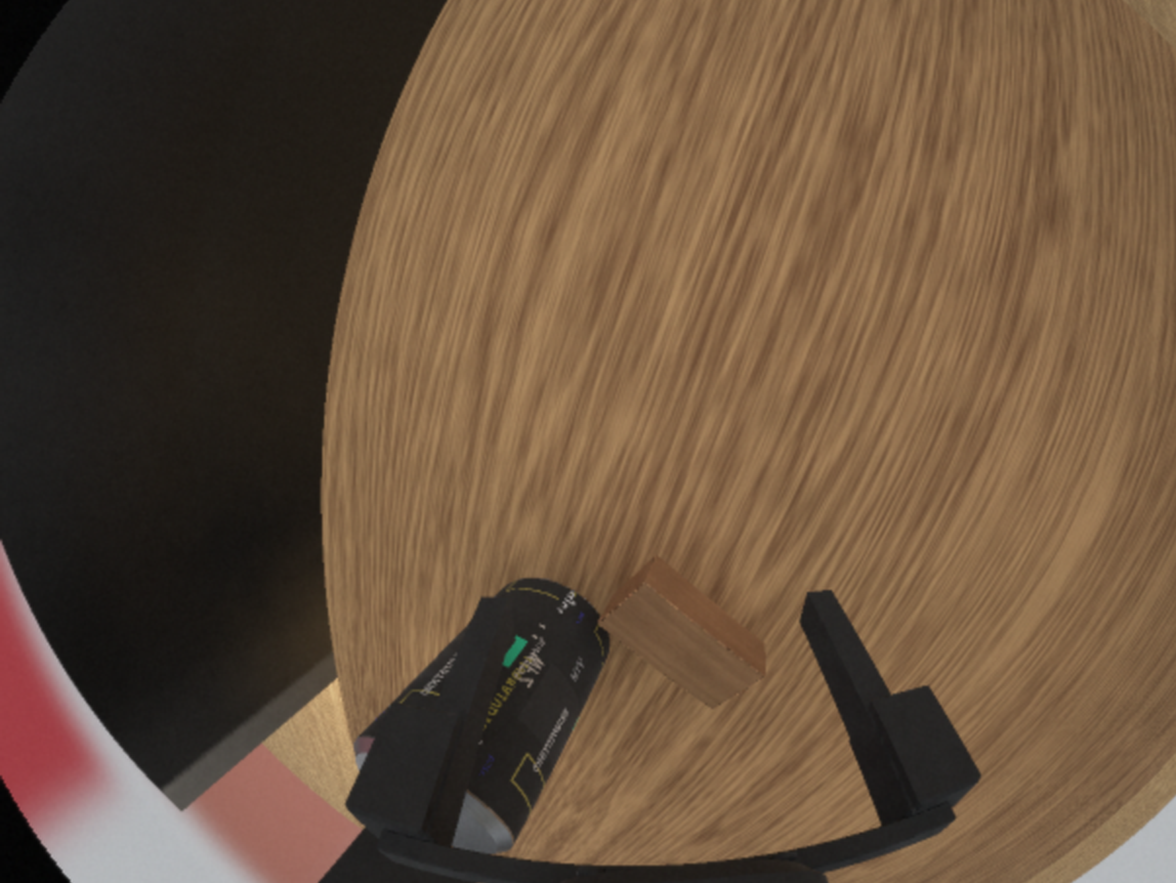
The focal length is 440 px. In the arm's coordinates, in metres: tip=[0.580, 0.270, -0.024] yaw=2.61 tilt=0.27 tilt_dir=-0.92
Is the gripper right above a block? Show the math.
Block: pixel (684, 633)
Going straight down, the gripper lands at: (679, 554)
Offset right in the image ≈ 0.007 m
Offset up in the image ≈ -0.025 m
Image right, in the arm's axes = (cos(yaw), sin(yaw)) = (cos(2.61), sin(2.61)) = (-0.862, 0.507)
Image up, in the arm's axes = (-sin(yaw), cos(yaw)) = (-0.507, -0.862)
Move = offset right * image right + offset up * image up = 0.007 * (-0.862, 0.507) + (-0.025) * (-0.507, -0.862) = (0.007, 0.025) m
Target = tip + move = (0.580, 0.270) + (0.007, 0.025) = (0.587, 0.295) m
Length of the move = sqrt(0.007^2 + 0.025^2) = 0.026 m
Lined up (within 0.02 m)? 0.026 >= 0.02, so no
